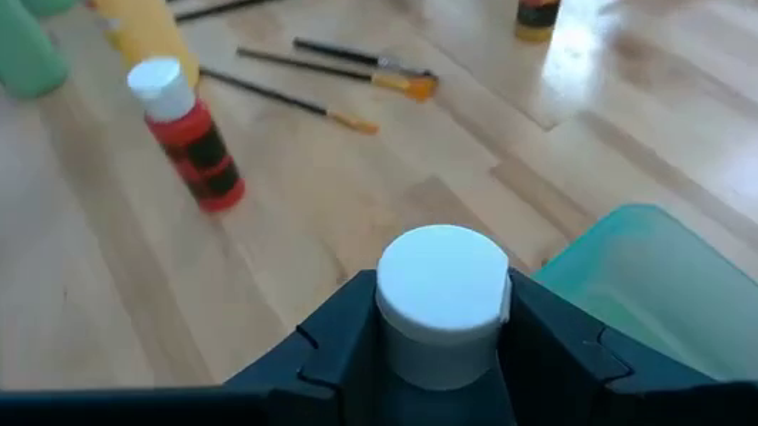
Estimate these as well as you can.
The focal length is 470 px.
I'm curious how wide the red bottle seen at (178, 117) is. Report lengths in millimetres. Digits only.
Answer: 29
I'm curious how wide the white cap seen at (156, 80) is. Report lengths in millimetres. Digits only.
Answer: 24
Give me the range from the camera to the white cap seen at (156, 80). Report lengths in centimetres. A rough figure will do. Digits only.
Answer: 23
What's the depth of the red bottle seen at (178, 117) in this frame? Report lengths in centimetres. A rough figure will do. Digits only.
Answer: 25
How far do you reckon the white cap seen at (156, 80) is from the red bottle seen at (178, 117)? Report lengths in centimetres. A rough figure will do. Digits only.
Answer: 2
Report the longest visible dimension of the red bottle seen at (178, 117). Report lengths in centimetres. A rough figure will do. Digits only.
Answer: 10
